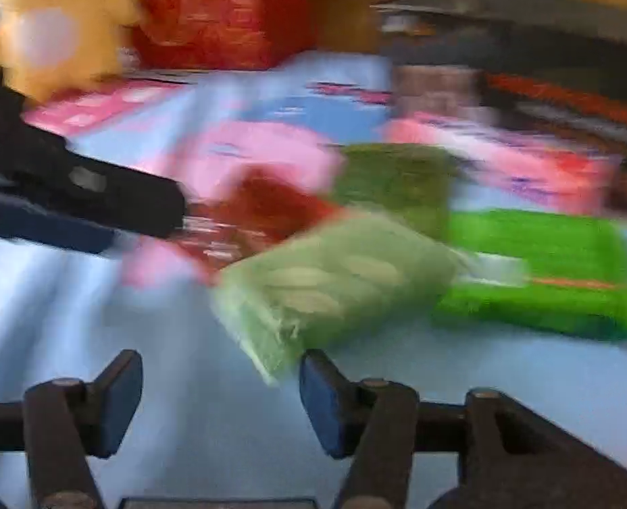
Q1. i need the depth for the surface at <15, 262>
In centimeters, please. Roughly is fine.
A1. approximately 24 centimeters

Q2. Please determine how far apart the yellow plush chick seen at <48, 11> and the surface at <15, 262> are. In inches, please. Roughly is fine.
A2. approximately 13 inches

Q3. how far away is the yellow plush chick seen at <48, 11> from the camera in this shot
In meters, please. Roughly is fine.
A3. approximately 0.41 meters

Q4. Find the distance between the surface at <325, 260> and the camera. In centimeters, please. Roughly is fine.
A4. approximately 18 centimeters

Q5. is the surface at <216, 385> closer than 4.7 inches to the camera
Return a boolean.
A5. false

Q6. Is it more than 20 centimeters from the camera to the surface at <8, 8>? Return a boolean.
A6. true

